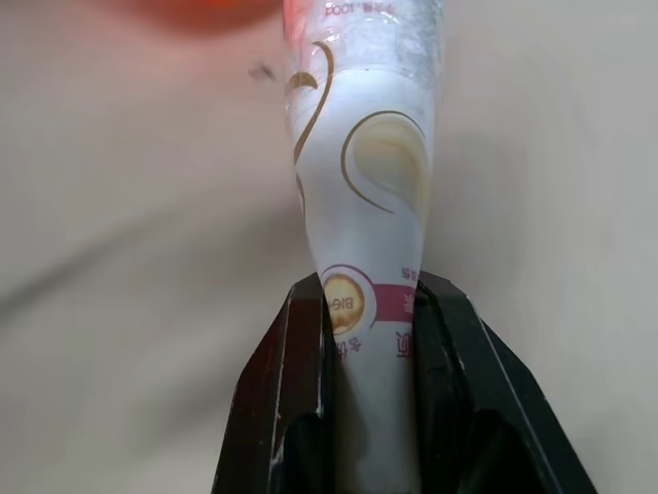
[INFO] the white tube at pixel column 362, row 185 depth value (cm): 7.3
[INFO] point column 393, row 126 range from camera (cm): 7.6
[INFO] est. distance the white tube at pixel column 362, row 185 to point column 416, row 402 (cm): 3.8
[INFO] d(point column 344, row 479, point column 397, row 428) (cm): 1.1
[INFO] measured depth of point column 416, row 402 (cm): 6.7
